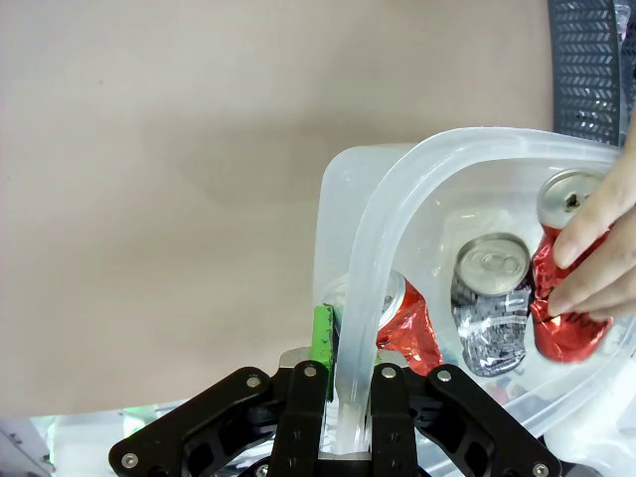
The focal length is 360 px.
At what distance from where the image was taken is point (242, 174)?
0.321m

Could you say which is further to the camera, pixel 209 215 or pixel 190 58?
pixel 209 215

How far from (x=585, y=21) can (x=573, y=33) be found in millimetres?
32

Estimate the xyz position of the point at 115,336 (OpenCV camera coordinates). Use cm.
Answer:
(-20.5, 9.4, 31.8)

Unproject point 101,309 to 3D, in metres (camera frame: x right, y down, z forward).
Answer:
(-0.211, 0.064, 0.304)

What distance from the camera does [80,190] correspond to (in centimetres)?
26.6

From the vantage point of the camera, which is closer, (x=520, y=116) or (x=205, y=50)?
(x=205, y=50)

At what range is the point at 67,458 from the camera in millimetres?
348

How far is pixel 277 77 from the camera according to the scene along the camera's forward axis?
303 mm

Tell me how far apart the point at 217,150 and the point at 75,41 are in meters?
0.170

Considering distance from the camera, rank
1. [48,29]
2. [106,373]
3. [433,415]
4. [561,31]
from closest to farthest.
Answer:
[433,415]
[48,29]
[106,373]
[561,31]

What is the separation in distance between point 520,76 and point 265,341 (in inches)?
19.14

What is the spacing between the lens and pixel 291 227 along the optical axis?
0.357m

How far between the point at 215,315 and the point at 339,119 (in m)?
0.233

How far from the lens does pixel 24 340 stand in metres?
0.276

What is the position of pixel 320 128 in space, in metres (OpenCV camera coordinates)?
(0.002, -0.111, 0.335)

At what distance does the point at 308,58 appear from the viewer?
307 millimetres

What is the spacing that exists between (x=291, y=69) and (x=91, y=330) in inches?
12.62

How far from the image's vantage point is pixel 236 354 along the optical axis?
0.378 meters

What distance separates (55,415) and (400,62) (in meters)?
0.566

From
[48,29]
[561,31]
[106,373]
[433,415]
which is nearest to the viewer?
[433,415]

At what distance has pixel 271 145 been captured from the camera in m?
0.322

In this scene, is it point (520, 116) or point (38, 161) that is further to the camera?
point (520, 116)
